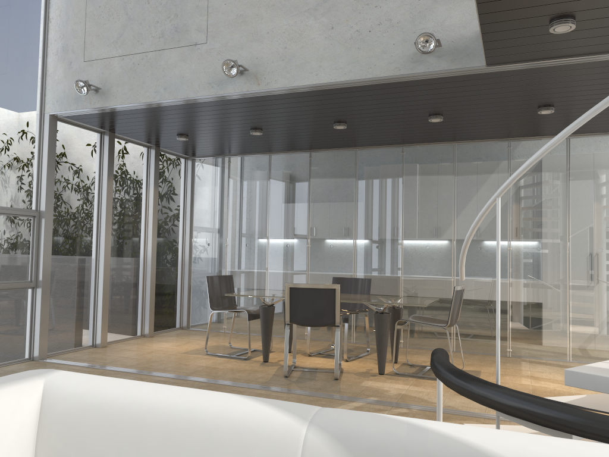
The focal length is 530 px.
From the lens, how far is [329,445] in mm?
1536

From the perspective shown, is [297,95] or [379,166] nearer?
[297,95]

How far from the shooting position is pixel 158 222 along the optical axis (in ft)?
25.4

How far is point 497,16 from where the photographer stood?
10.7ft

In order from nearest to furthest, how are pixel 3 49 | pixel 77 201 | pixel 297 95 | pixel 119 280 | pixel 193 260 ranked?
pixel 297 95 < pixel 3 49 < pixel 77 201 < pixel 119 280 < pixel 193 260

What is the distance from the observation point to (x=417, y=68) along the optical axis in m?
4.30

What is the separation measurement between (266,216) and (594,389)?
621 centimetres

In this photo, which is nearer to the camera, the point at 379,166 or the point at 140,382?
the point at 140,382

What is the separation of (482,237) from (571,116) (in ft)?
5.95

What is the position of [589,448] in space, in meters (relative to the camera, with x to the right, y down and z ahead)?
(0.75, 0.58, 1.38)

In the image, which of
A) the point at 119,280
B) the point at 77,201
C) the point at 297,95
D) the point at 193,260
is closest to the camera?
the point at 297,95

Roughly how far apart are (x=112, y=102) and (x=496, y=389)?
4.78 meters

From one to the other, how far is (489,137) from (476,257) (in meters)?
1.51

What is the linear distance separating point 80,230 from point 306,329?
3254 millimetres

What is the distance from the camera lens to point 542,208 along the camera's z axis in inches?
253

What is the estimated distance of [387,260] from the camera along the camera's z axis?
23.2 feet

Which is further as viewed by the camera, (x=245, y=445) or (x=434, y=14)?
(x=434, y=14)

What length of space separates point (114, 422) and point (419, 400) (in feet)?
10.5

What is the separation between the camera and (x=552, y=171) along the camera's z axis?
6409 mm

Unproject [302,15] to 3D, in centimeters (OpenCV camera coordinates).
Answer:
(-2, -190, 471)

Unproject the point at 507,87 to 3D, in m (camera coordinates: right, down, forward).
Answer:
(1.76, -1.23, 4.59)

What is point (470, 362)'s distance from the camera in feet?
20.0

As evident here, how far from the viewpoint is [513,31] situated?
3.47 meters
